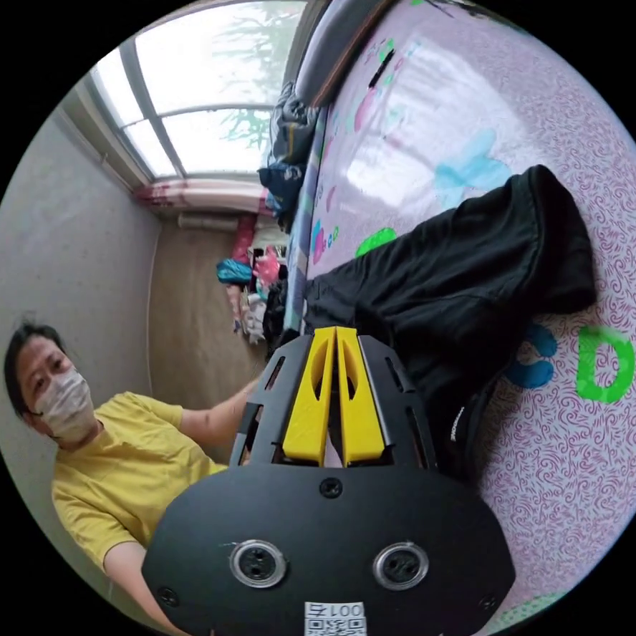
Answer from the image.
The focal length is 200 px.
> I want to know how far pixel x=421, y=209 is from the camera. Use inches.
approximately 8.2 in
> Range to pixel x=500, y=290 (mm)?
approximately 92 mm
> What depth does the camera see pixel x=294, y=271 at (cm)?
approximately 94.8 cm
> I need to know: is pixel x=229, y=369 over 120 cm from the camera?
yes
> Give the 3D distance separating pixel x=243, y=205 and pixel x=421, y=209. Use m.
approximately 2.436 m
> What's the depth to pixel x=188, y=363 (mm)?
approximately 2633 mm
